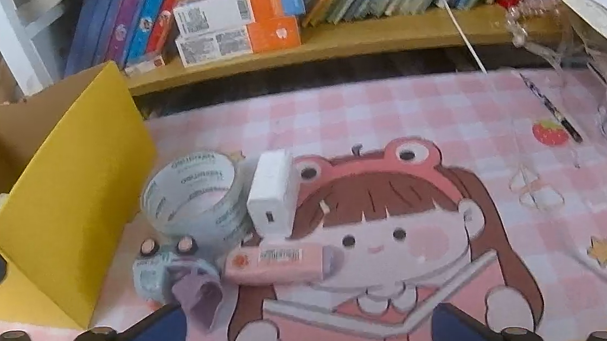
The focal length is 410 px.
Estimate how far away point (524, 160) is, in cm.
31.8
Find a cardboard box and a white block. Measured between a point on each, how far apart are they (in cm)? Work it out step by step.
Cardboard box: at (71, 154), depth ≈ 27.9 cm
White block: at (273, 194), depth ≈ 28.4 cm
Gap across the image ≈ 16.5 cm
Depth gap = 28.4 - 27.9 = 0.5 cm
Distance = sqrt(gap across the image^2 + depth gap^2) = sqrt(16.5^2 + 0.5^2) = 16.5 cm
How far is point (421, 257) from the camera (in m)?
0.275
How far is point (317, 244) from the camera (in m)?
0.300
